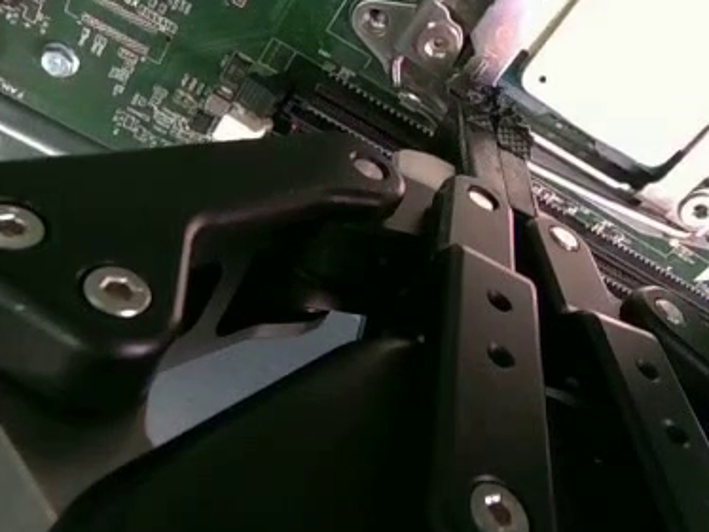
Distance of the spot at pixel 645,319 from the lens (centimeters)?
About 11.3 centimeters.
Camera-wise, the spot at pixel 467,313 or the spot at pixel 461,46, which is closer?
The spot at pixel 467,313.
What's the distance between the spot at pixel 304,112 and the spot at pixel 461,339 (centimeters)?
About 8.2 centimeters.
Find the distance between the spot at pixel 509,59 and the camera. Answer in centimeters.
About 14.1 centimeters.
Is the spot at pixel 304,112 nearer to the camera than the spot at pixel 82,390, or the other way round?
The spot at pixel 82,390.
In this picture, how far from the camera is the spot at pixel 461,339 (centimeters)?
About 8.3 centimeters.
